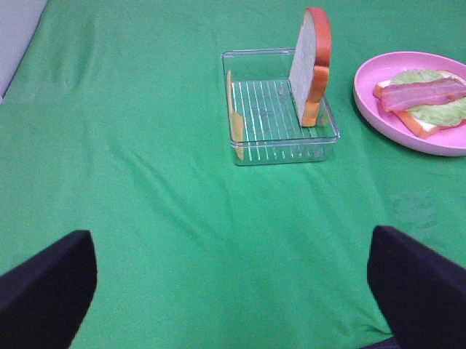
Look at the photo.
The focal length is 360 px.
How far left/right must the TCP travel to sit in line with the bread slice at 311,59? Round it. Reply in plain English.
10 cm to the right to line up with the bread slice at 311,59.
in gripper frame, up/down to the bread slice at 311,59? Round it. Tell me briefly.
Looks like 3 cm up.
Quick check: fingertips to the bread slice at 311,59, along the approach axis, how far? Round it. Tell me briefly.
About 36 cm, forward only.
